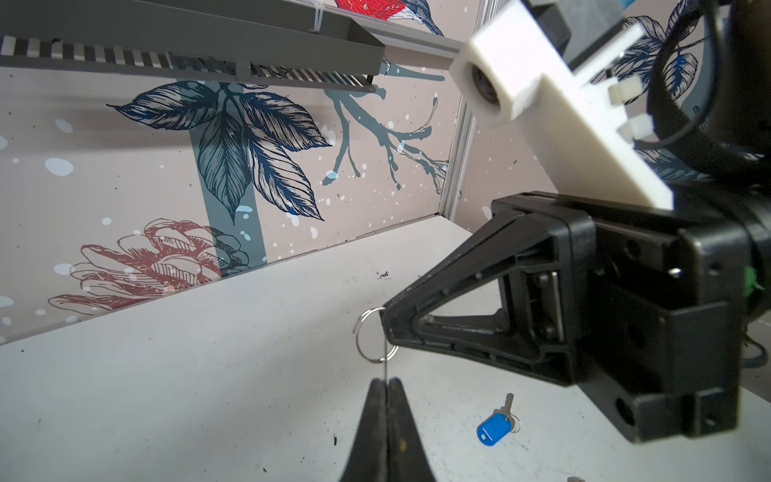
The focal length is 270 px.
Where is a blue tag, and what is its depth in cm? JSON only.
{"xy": [494, 429], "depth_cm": 33.1}
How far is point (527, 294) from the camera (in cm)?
11.2
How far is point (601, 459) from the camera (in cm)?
32.0
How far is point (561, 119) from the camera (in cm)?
9.9
